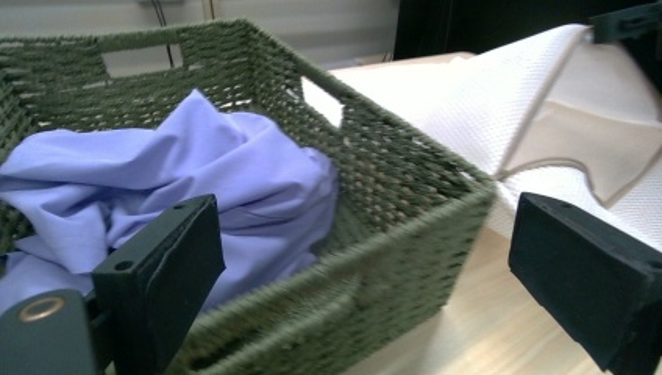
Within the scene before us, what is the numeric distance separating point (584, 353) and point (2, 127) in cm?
49.2

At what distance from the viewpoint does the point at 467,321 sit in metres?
0.253

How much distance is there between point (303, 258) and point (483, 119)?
20.1 centimetres

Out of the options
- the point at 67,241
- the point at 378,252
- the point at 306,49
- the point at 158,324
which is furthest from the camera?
the point at 306,49

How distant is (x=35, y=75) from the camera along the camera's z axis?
0.343 m

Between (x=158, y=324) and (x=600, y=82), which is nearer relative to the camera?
(x=158, y=324)

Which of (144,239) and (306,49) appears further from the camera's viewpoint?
(306,49)

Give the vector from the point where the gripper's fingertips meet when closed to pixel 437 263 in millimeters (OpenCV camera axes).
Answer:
(52, 36, 83)

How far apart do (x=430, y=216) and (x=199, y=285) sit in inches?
4.34

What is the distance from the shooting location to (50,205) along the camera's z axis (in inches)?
8.38

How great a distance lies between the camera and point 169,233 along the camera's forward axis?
0.072 meters

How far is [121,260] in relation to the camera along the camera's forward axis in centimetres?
6.2

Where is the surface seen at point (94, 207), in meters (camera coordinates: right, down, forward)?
(-0.157, 0.013, 0.223)

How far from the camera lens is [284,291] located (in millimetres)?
129

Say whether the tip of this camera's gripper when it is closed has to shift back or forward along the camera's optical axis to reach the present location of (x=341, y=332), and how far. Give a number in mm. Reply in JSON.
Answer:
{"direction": "forward", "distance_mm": 71}

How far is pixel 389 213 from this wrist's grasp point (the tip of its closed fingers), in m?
0.161

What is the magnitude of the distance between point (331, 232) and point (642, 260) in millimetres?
246

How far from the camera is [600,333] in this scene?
6.6 centimetres

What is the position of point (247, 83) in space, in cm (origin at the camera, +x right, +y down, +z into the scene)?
(-11.4, -14.2, 46.1)

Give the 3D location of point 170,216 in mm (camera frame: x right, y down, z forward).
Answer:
(-38, 7, 79)

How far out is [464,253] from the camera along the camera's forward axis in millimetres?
209

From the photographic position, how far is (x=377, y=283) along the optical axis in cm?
17.3

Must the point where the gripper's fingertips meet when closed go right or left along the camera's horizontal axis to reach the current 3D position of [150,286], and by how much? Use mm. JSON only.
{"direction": "left", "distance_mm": 43}

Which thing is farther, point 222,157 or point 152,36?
point 152,36

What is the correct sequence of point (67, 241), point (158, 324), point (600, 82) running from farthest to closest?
1. point (600, 82)
2. point (67, 241)
3. point (158, 324)

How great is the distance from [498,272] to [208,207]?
0.275 m

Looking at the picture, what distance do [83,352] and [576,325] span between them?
0.090 meters
